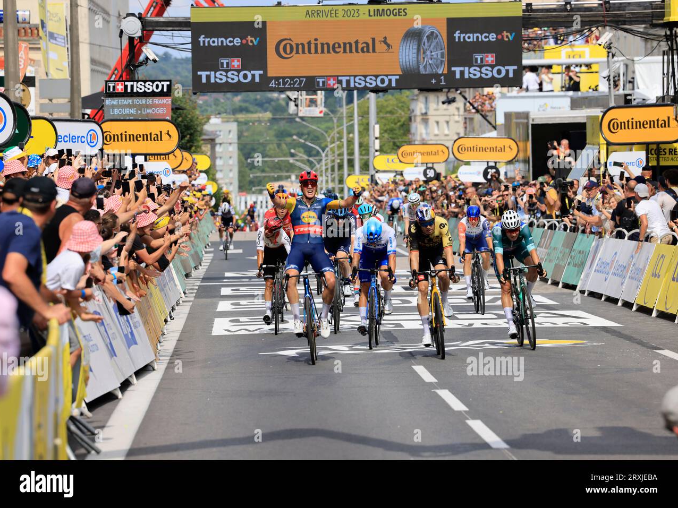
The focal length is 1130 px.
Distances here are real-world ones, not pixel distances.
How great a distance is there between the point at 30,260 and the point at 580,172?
29.9 m

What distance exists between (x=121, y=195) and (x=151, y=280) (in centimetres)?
164

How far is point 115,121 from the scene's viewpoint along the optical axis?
86.8 ft

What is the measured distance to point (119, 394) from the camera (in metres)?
11.0

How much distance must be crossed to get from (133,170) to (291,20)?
8644 millimetres

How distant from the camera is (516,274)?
14501 millimetres

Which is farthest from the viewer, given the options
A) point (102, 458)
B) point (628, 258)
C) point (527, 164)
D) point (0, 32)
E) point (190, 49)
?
point (0, 32)

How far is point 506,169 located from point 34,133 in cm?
3250

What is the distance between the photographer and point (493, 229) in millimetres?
14829

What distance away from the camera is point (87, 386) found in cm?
1017

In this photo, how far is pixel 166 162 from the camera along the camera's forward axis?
30326 millimetres

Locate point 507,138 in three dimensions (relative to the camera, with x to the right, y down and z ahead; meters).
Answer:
(5.39, -3.71, 36.38)

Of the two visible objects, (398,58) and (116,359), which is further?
(398,58)

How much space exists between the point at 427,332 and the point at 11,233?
25.2 feet

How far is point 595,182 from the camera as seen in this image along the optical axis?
27.9m

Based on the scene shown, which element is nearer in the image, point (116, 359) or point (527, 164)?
point (116, 359)

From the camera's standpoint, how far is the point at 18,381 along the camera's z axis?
5.90 meters

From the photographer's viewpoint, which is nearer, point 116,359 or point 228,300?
point 116,359

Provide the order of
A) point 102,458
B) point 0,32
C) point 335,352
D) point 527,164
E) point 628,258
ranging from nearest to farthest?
point 102,458, point 335,352, point 628,258, point 527,164, point 0,32

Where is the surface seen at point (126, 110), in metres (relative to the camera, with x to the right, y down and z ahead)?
(-5.03, -3.39, 26.79)

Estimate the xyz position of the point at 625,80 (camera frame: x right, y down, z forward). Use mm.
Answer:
(9220, -5598, 36567)

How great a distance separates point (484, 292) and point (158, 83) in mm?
11513

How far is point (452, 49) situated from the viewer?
87.8 ft
